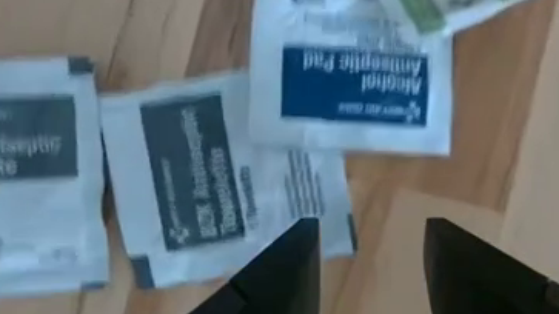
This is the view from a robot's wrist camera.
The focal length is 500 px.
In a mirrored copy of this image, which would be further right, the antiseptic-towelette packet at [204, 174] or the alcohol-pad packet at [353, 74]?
the antiseptic-towelette packet
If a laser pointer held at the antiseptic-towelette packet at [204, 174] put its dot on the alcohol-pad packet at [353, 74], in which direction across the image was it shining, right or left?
right
